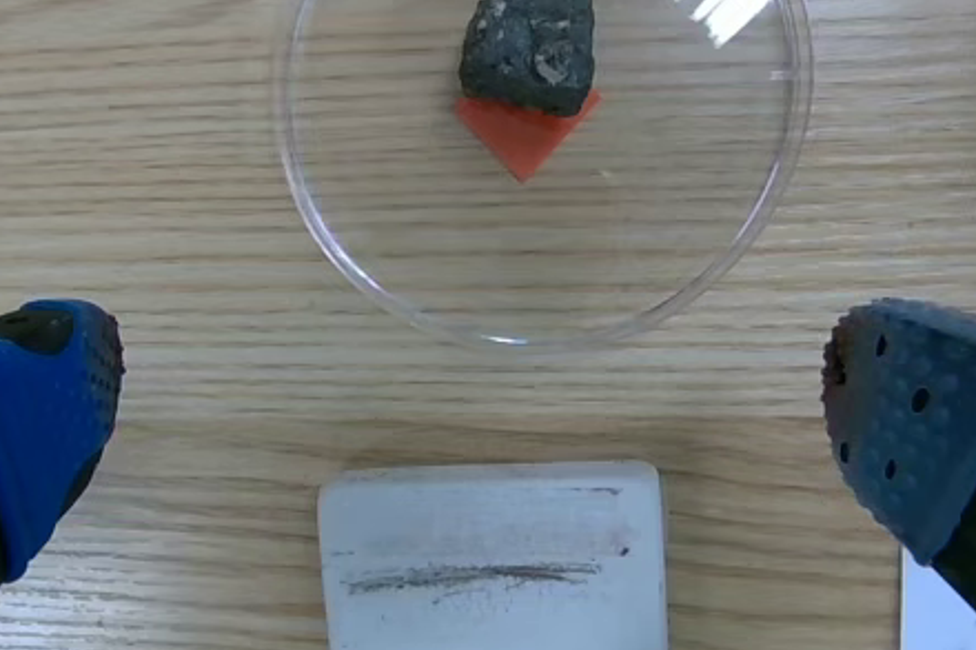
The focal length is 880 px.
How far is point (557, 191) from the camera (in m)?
0.160
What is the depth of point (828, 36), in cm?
14.9
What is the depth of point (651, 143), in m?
0.156
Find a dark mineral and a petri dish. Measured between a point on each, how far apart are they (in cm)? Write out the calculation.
Dark mineral: at (529, 49), depth ≈ 14.3 cm
Petri dish: at (573, 260), depth ≈ 16.1 cm
Gap across the image ≈ 3.5 cm
Depth gap = 16.1 - 14.3 = 1.8 cm
Straight-line distance = √(gap across the image² + depth gap²) = √(3.5² + 1.8²) = 3.9 cm
